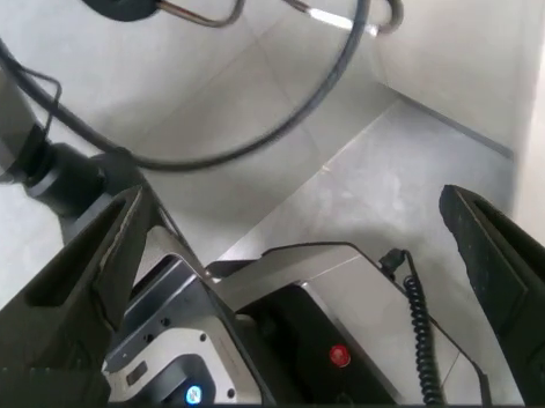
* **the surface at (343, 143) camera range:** 96.3 cm.
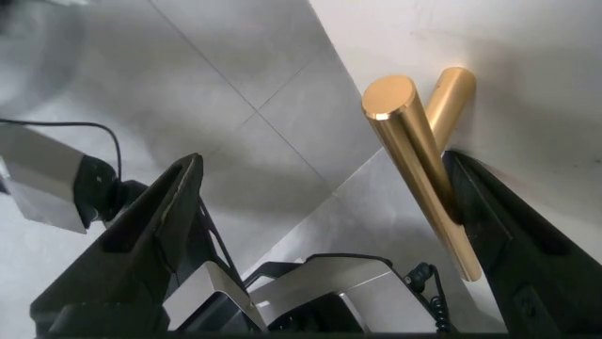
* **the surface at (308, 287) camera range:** 58.5 cm.
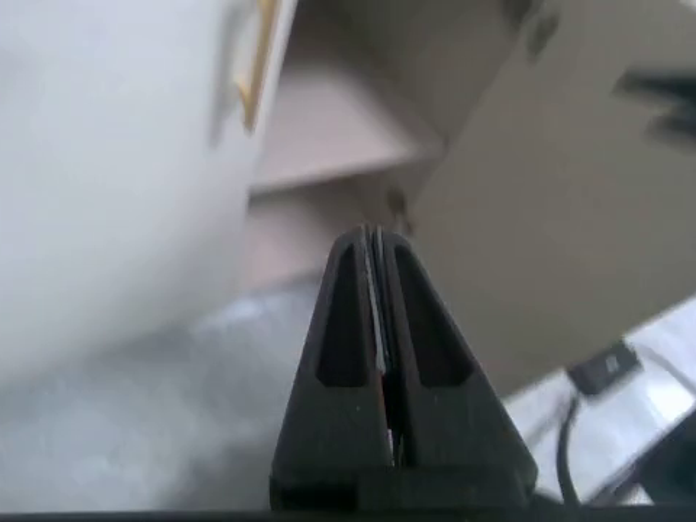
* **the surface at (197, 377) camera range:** 82.4 cm.
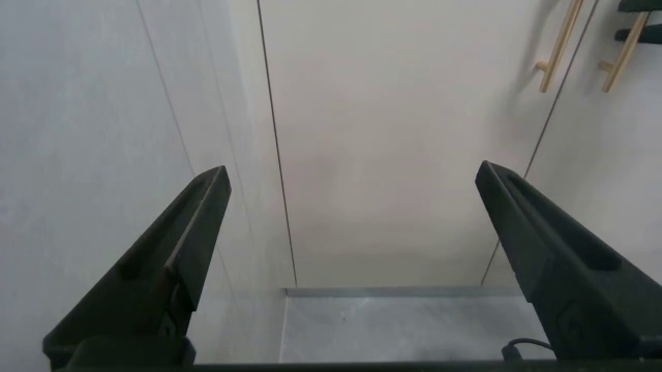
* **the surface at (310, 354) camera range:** 71.3 cm.
